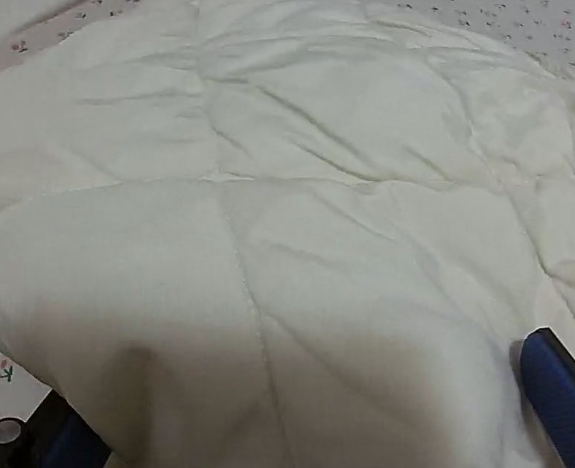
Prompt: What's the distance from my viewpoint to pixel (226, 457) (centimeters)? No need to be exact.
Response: 9

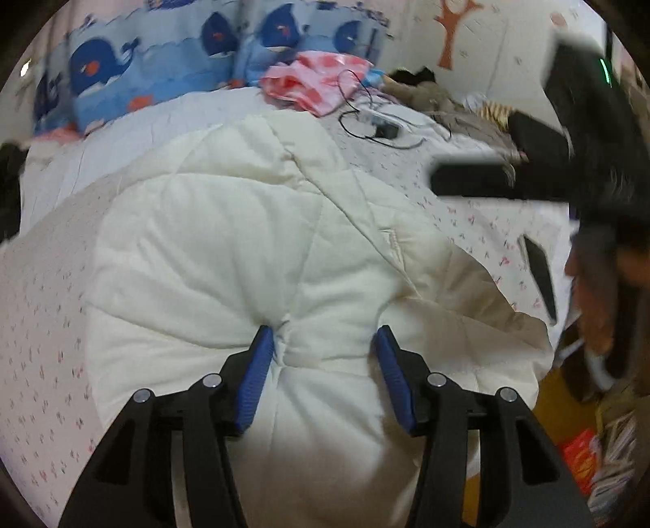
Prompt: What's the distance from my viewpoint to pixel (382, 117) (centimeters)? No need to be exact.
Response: 66

